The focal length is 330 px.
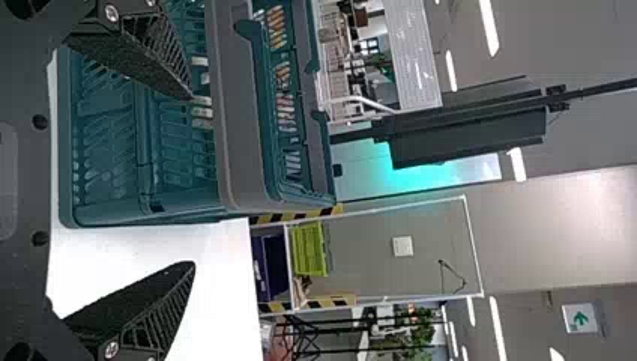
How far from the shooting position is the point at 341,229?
2355 millimetres

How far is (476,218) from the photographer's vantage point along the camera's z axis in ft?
6.999

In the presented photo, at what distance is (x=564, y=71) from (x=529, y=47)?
660 millimetres

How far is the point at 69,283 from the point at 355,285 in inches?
82.29

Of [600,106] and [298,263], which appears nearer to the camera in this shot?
[298,263]

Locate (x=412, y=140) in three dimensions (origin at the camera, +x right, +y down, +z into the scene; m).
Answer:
(0.433, -0.187, 1.585)

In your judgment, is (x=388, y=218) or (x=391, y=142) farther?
(x=388, y=218)

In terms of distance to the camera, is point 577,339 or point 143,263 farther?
point 577,339

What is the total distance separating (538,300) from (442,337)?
1.635 m

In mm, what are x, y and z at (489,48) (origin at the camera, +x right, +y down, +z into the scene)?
(2297, -1804, 4489)

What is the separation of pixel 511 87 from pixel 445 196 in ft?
2.904

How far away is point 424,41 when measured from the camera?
161.5 centimetres

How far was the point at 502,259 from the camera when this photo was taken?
207.1 cm

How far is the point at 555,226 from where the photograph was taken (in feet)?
6.636

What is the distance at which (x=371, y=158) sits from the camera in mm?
2367

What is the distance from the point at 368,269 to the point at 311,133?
1844 mm

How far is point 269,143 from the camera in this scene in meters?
0.304

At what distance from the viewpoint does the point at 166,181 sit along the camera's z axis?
335 millimetres

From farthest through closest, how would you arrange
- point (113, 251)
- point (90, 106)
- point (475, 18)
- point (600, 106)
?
point (475, 18) → point (600, 106) → point (113, 251) → point (90, 106)

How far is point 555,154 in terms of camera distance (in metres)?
3.179

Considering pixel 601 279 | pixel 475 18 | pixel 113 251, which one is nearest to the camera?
pixel 113 251

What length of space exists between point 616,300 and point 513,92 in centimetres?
227.9

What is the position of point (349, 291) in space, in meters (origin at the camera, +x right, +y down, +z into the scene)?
(0.182, 0.784, 2.283)
